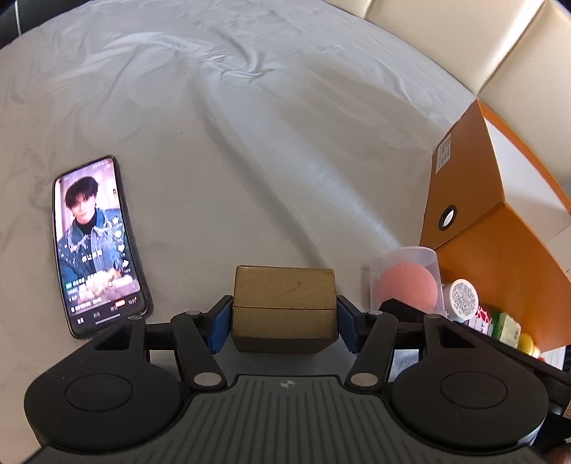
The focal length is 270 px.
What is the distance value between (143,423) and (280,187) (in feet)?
0.719

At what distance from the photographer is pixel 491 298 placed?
0.714ft

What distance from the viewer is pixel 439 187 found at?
0.273 m

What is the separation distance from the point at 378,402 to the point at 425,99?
56.2 centimetres

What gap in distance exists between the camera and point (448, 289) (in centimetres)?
20.7

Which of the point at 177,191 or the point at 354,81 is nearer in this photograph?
the point at 177,191

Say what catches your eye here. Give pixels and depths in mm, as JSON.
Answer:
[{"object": "lit phone", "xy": [95, 246], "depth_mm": 170}, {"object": "small gold-brown box", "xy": [284, 289], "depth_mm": 132}]

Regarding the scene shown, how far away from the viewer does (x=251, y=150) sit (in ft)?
0.829

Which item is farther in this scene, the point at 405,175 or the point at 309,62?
the point at 309,62

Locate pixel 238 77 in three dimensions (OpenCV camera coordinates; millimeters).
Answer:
(-64, -213, 311)

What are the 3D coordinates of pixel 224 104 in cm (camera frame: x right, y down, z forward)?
(-7.2, -15.2, 27.7)

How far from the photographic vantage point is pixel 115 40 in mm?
322

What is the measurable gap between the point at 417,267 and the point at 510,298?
0.140m

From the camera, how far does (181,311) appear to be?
175 mm

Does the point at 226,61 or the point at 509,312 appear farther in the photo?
the point at 226,61

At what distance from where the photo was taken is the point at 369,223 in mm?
249

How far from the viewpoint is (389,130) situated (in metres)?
0.334

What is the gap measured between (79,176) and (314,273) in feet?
0.743
